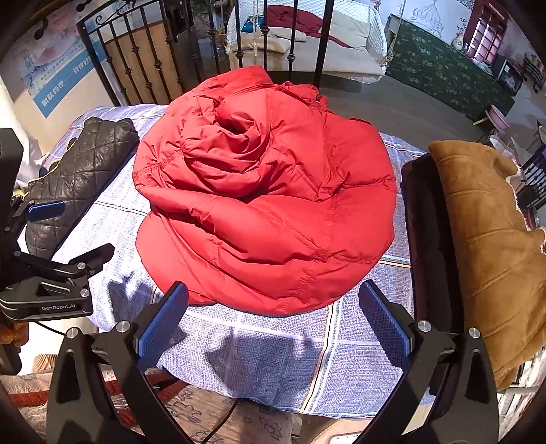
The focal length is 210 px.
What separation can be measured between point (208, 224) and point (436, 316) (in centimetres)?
40.0

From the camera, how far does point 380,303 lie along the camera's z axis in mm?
87

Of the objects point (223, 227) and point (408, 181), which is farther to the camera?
point (408, 181)

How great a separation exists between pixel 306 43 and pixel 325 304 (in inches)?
60.39

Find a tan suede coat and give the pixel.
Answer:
(488, 246)

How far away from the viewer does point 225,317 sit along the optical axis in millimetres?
309

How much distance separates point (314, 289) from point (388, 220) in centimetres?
14.2

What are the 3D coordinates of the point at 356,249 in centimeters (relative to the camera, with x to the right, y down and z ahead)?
(10.3, 3.5, 24.1)

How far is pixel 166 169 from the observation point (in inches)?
11.27

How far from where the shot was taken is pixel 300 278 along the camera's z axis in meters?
0.25

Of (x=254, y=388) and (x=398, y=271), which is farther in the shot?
(x=398, y=271)

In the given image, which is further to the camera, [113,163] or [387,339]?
[113,163]

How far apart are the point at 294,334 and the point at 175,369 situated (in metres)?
0.21

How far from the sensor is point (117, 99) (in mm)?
898

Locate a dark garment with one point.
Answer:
(430,239)

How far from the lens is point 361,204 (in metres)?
0.27

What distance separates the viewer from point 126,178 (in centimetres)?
42.8

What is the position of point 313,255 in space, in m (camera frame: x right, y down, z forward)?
(0.046, 0.039, 0.235)

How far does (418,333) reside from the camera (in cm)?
6.1
